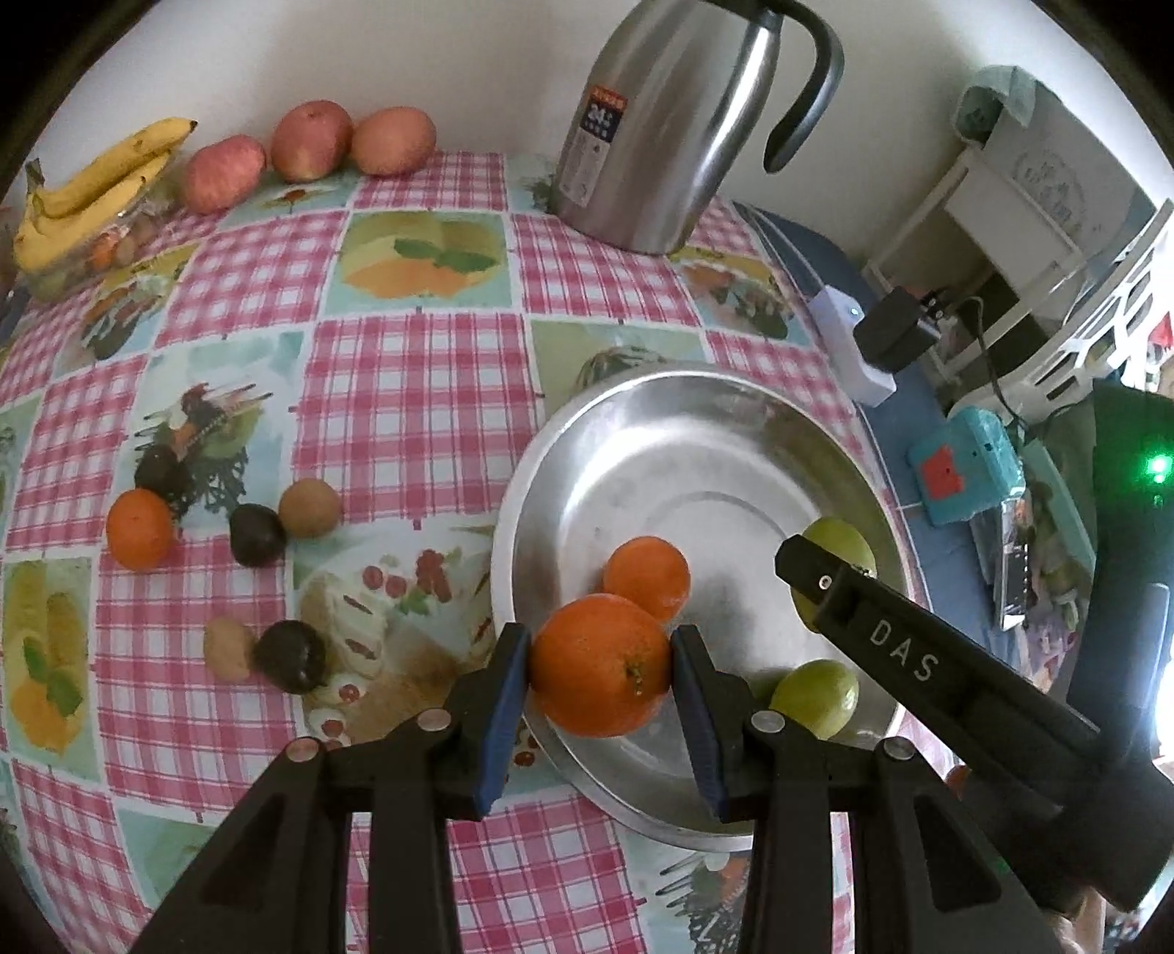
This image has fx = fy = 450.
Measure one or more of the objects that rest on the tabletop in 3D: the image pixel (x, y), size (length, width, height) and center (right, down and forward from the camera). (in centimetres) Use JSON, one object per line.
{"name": "black round fruit", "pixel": [291, 654], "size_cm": [3.0, 2.6, 1.9], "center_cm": [-11.2, 6.5, 13.4]}
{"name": "black round fruit", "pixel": [257, 536], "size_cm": [2.5, 2.3, 2.0], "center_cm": [-13.3, 2.3, 14.8]}

